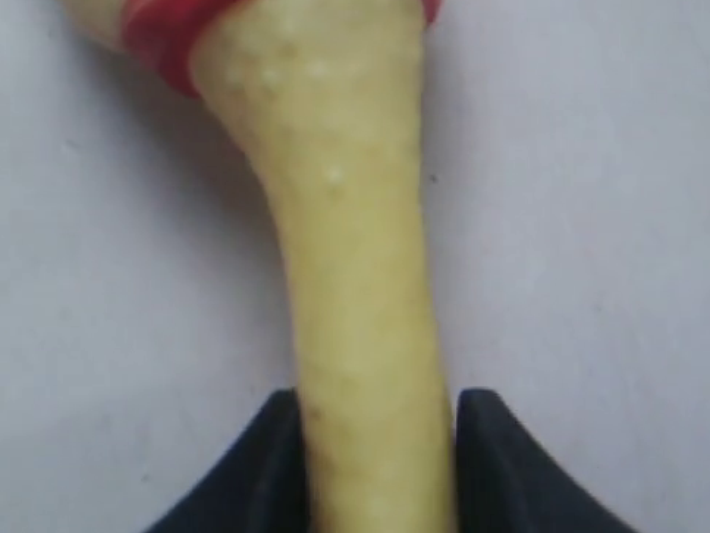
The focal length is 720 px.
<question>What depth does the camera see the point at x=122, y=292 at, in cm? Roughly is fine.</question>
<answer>It's about 14 cm away.</answer>
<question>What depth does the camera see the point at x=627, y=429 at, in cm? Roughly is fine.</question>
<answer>It's about 15 cm away.</answer>
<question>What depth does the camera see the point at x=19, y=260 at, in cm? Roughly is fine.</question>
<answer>It's about 14 cm away.</answer>
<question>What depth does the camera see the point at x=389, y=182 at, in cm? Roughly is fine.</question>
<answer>It's about 9 cm away.</answer>
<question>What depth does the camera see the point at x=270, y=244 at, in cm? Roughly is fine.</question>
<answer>It's about 15 cm away.</answer>
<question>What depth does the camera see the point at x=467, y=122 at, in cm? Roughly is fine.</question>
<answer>It's about 15 cm away.</answer>
